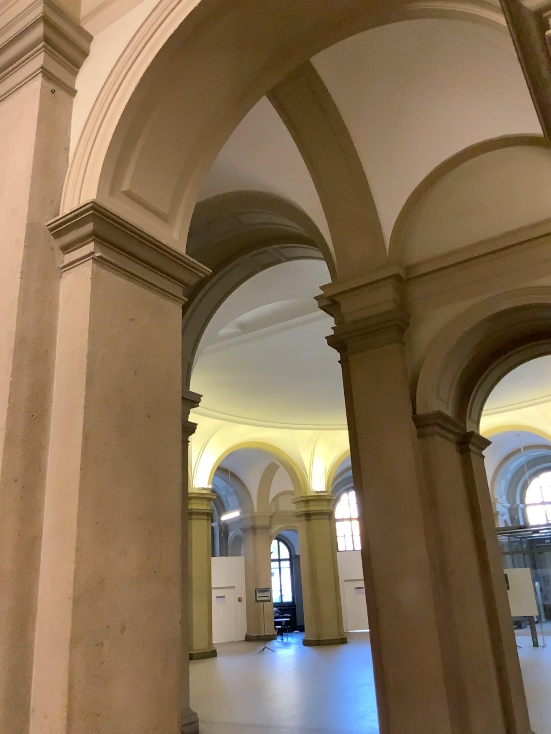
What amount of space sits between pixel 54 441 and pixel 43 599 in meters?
0.54

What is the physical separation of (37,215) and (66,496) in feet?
3.84

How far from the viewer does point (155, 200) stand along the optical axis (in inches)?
112

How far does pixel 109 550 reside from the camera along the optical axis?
2186 millimetres

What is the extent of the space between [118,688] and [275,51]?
8.81 ft

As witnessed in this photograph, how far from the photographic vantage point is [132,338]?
8.36 ft

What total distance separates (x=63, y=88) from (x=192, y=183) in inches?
27.5

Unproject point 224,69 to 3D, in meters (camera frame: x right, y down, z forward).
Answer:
(-0.23, -1.33, 2.79)

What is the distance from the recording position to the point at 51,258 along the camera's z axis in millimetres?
2473

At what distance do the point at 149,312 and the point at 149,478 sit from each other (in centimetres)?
72

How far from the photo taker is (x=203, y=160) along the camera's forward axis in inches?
119

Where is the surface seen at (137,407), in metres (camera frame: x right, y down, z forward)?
(-0.56, 0.20, 2.49)

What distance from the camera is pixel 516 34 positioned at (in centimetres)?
175

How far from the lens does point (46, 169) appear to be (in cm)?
265

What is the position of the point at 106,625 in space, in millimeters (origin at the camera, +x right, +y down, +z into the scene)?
(-577, 913, 2094)

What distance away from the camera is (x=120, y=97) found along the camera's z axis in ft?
8.50

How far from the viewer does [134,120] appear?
2.68 metres
